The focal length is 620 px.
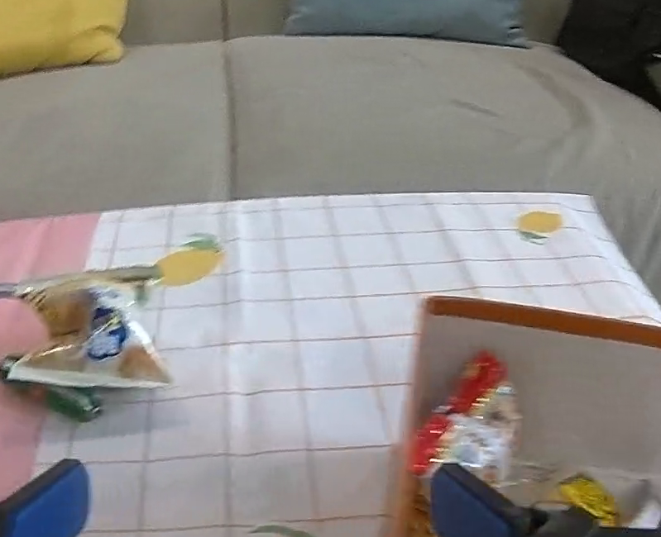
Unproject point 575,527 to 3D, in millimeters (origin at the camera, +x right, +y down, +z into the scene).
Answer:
(38, 37, 81)

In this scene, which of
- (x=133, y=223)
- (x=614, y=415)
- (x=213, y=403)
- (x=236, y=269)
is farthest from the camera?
(x=133, y=223)

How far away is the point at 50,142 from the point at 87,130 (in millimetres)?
50

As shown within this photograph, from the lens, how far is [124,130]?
72.7 cm

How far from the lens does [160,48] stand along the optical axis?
1.026 meters

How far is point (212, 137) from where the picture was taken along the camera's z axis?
73.3cm

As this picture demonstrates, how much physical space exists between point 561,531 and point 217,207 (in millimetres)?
534

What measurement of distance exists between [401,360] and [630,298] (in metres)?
0.228

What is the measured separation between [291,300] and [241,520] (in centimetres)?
19.4

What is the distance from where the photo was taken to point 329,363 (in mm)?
413

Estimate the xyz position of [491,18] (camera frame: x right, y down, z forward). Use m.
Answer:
(0.304, -0.462, 1.052)

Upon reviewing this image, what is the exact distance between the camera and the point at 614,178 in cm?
70.3

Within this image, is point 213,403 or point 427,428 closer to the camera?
point 427,428

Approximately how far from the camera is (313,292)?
47.7cm

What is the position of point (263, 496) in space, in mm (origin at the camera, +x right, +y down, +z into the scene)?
(-36, 125, 324)

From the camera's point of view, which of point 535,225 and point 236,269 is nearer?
point 236,269

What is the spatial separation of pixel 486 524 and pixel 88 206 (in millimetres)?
578

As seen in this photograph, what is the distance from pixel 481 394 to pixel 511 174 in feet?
1.446

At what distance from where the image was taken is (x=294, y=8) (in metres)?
1.073

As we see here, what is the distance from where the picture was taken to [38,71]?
900mm

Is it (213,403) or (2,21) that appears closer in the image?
(213,403)

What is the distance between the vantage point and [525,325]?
284mm

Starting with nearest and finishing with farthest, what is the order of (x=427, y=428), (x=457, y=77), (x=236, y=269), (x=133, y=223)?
(x=427, y=428) < (x=236, y=269) < (x=133, y=223) < (x=457, y=77)
